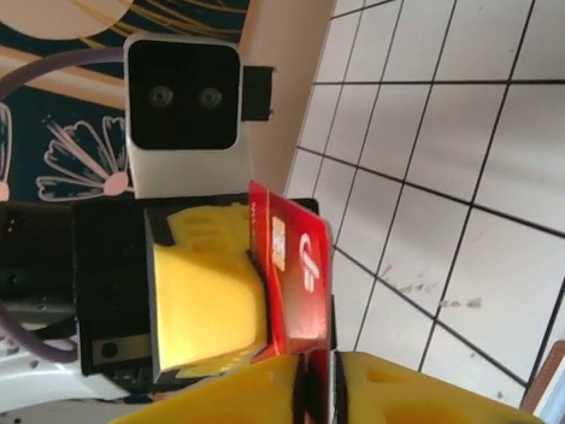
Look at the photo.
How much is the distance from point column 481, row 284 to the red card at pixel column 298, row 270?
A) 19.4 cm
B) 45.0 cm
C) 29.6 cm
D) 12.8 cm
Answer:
C
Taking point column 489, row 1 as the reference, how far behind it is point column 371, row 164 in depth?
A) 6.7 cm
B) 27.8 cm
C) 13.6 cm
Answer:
C
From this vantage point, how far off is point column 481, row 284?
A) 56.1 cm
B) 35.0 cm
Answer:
B
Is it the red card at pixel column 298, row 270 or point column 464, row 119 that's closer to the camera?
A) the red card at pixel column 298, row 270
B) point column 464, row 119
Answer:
A
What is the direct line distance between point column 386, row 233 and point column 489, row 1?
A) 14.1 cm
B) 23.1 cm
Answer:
B
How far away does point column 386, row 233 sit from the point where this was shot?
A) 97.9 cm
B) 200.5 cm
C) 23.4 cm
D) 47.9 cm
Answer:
D
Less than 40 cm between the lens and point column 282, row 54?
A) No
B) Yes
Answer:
A
